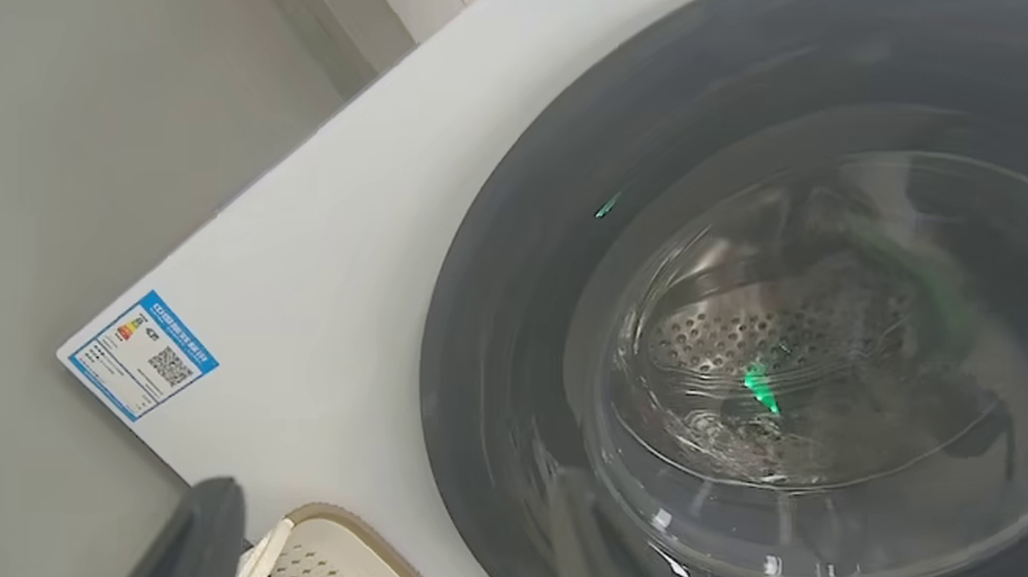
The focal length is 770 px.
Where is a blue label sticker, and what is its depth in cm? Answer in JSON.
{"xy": [143, 357], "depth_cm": 52.4}
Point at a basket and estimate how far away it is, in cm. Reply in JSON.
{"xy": [324, 565], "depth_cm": 58.1}
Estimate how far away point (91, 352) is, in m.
0.532
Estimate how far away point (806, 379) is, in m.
0.485
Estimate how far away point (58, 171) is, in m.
0.649
